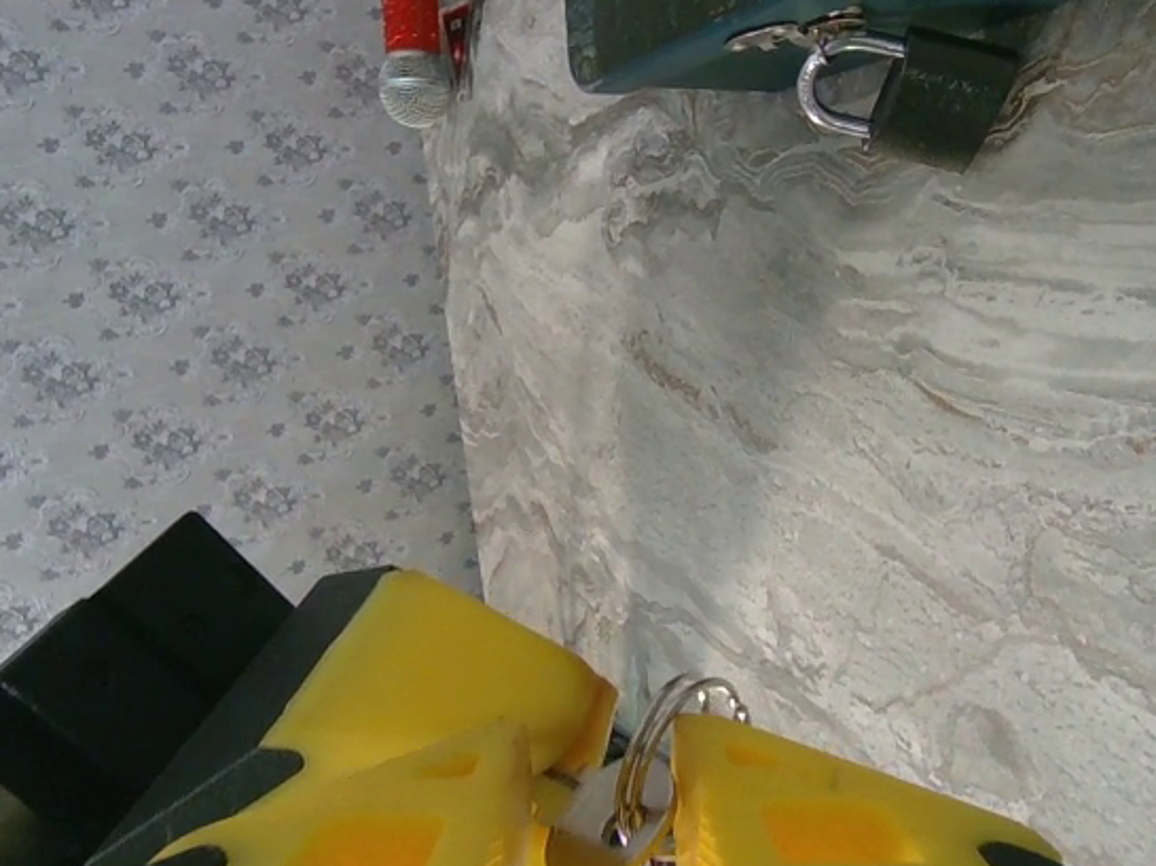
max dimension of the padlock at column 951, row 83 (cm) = 5
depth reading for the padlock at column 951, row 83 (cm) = 21
